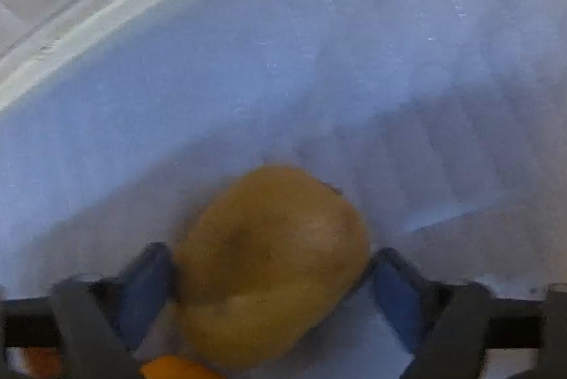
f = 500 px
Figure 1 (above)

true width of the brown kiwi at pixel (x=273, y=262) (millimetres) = 60
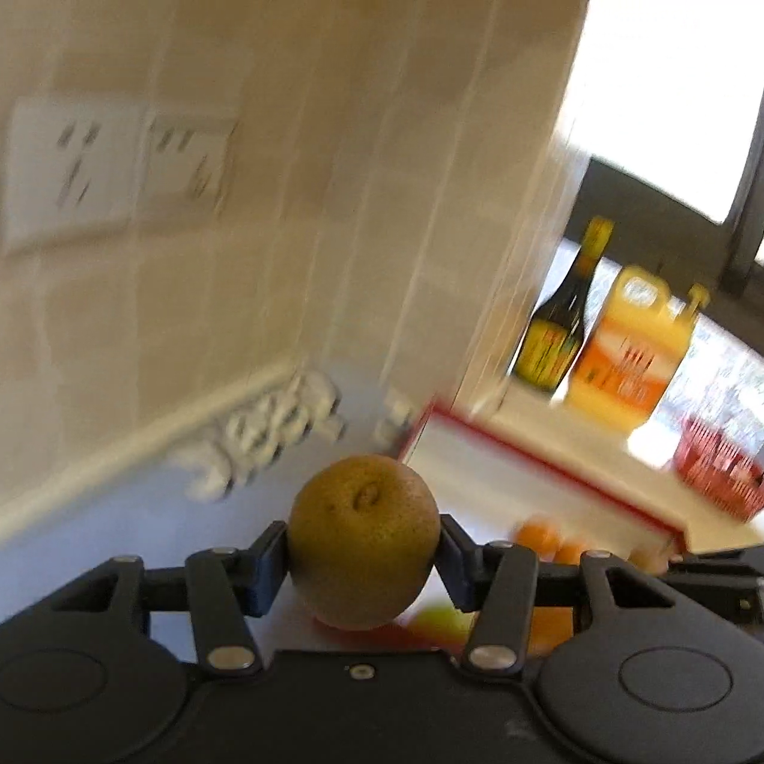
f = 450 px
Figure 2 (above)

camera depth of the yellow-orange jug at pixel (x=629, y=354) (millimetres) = 544
